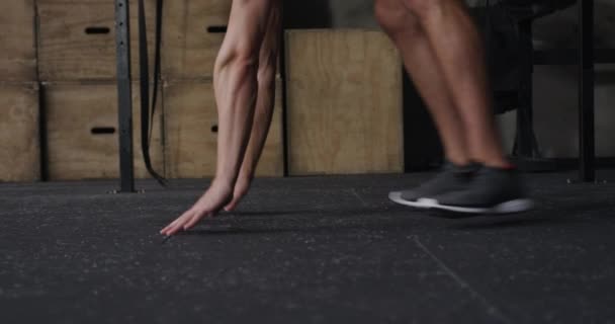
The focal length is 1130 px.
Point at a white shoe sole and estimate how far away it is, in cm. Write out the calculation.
Position in the image: (493, 210)
Edges: (417, 203), (533, 207)
Span in the image = √((533 − 417)² + (207 − 203)²) = 116 px
Actual span ≈ 29.7 cm
Depth = focal length × actual span ÷ span in the image = 1130 × 29.7 ÷ 116 = 289.3 cm
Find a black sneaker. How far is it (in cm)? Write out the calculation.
Position in the image: (485, 194)
Edges: (418, 203), (524, 190)
Span in the image = √((524 − 418)² + (203 − 190)²) = 107 px
Actual span ≈ 27.4 cm
Depth = focal length × actual span ÷ span in the image = 1130 × 27.4 ÷ 107 = 289.4 cm
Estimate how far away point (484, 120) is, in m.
2.970
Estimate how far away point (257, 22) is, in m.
3.266
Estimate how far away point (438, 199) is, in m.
2.895
